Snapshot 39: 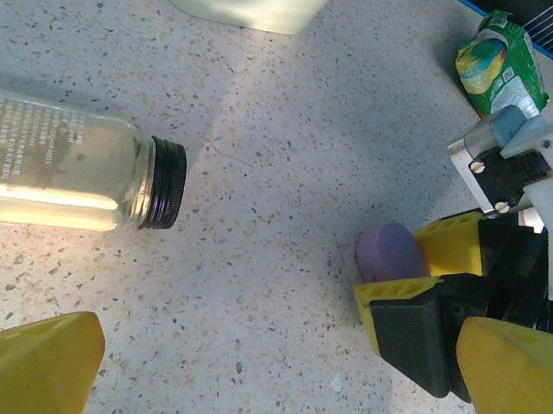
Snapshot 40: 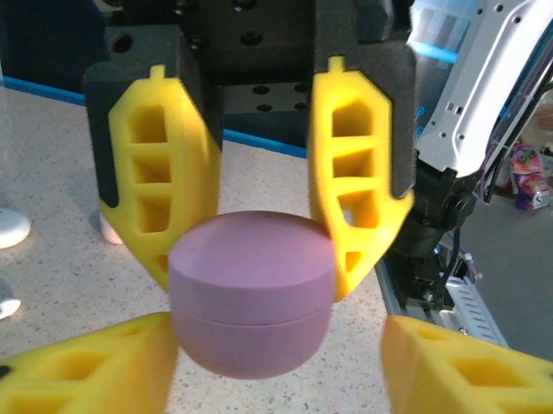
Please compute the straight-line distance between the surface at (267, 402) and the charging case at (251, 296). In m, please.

0.247 m

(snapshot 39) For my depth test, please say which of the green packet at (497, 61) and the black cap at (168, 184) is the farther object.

the green packet

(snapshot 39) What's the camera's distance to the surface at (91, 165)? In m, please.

0.133 m

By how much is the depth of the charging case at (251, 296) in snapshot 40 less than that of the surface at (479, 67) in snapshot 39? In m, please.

0.288 m

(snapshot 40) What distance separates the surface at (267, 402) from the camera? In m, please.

0.277 m

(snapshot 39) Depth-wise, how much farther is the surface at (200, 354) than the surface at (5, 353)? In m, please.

0.108 m

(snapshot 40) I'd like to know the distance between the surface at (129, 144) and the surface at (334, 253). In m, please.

0.060 m

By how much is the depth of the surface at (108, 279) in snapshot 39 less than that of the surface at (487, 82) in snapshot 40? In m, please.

0.169 m

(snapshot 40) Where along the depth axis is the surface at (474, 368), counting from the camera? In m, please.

0.068 m

